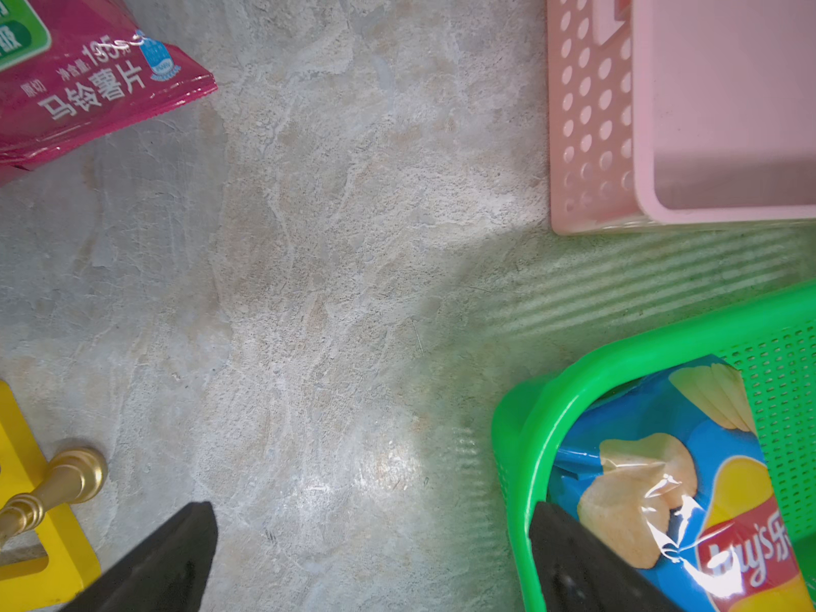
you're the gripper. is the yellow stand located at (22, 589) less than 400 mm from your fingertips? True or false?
True.
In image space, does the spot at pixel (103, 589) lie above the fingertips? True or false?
False.
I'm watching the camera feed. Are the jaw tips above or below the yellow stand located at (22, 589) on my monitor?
Above.
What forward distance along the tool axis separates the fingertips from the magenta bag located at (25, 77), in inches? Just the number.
4.3
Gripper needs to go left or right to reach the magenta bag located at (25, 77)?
left
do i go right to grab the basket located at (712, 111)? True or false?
True.
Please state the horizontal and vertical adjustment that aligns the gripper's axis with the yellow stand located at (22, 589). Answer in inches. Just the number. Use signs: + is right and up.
[-7.8, -4.9]
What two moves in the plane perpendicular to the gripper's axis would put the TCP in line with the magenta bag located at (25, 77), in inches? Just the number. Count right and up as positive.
[-5.8, 4.2]
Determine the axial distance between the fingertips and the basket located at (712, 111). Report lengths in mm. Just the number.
219
